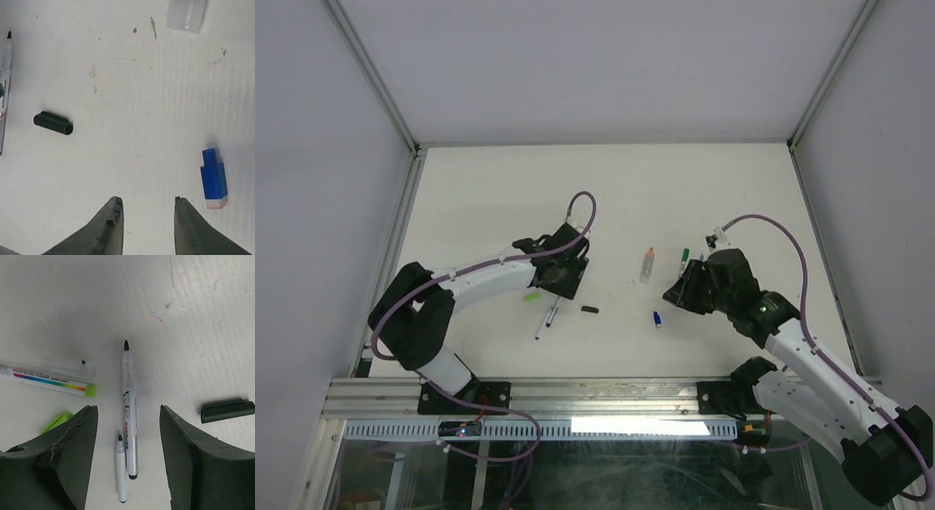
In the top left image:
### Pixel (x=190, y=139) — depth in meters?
0.244 m

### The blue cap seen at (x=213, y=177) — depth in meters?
0.224 m

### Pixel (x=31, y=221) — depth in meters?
0.378 m

